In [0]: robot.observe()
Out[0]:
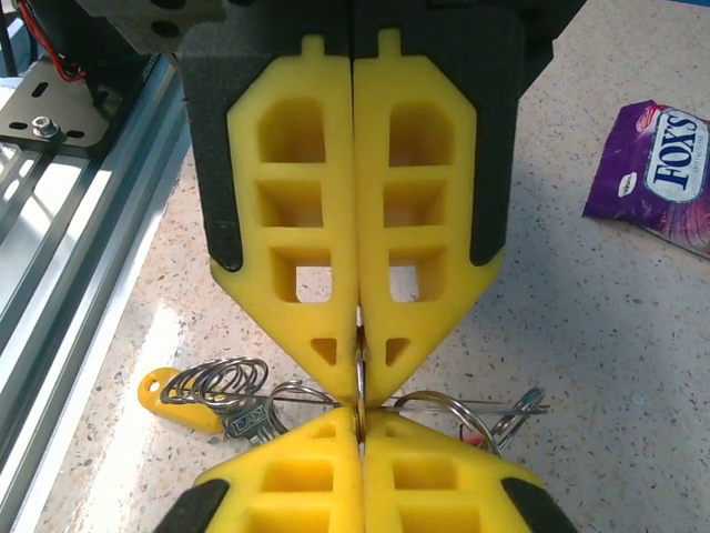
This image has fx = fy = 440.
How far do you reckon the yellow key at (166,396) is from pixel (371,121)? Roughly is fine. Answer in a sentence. The segment joining the yellow key at (166,396) and pixel (371,121) has a length of 7 in.
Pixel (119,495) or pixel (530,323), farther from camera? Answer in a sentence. In terms of distance to the camera, between pixel (119,495) and pixel (530,323) the larger belongs to pixel (530,323).
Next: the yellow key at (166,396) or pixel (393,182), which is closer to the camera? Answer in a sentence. Of the yellow key at (166,396) and pixel (393,182), the one in front from the camera's view is pixel (393,182).
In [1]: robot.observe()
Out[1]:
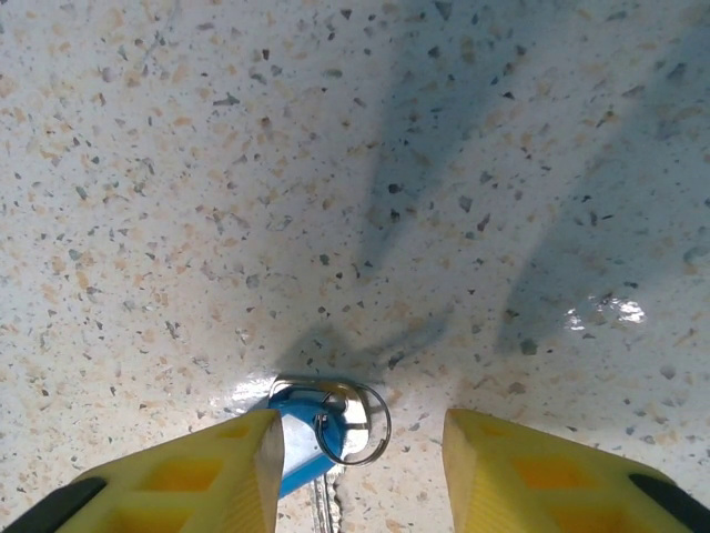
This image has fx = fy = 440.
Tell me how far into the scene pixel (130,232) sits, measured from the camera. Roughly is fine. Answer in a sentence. The camera is separated from pixel (130,232) by 4 in.
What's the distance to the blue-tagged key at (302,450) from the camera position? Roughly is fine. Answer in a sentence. The distance between the camera and the blue-tagged key at (302,450) comes out to 4 in.
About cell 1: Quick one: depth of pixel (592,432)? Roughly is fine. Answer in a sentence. The depth of pixel (592,432) is 4 in.
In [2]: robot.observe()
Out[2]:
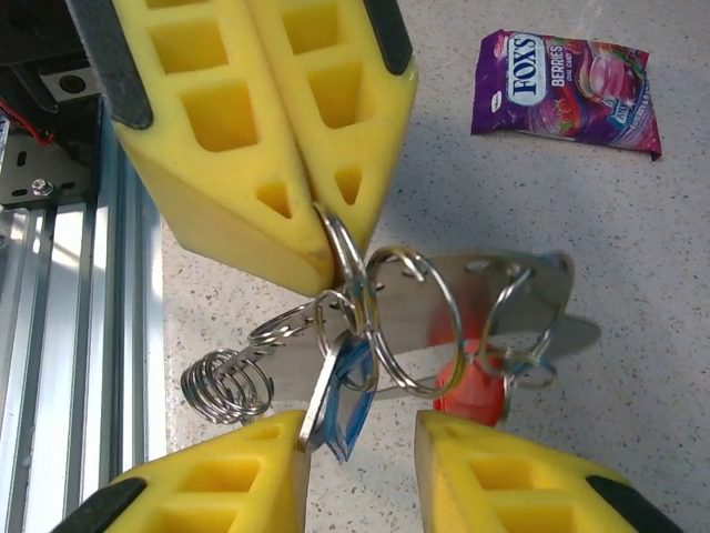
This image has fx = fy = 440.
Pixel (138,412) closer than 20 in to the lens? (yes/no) yes
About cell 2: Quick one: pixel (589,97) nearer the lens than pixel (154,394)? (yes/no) no
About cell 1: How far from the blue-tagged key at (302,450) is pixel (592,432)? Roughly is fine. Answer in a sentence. In the real scene, pixel (592,432) and the blue-tagged key at (302,450) are separated by 3 in, point to point.
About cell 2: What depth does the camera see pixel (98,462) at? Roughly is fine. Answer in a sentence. The scene depth at pixel (98,462) is 10 in.
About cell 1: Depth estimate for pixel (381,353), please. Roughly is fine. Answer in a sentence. Along the camera's viewing axis, pixel (381,353) is 4 in out.
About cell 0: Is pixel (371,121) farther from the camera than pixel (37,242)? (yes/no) no
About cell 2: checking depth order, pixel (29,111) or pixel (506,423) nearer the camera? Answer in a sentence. Of pixel (29,111) and pixel (506,423), nearest the camera position is pixel (506,423).
